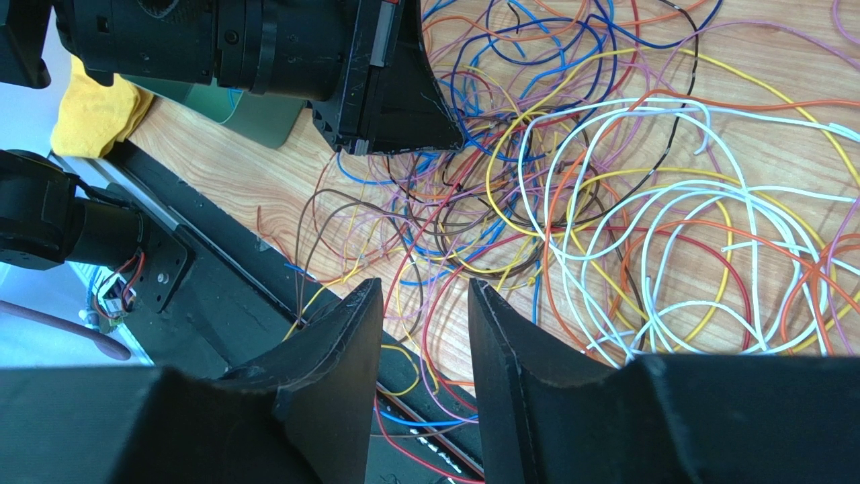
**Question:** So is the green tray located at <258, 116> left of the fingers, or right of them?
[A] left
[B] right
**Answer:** [A] left

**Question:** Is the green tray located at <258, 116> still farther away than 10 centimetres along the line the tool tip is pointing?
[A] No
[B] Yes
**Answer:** [B] Yes

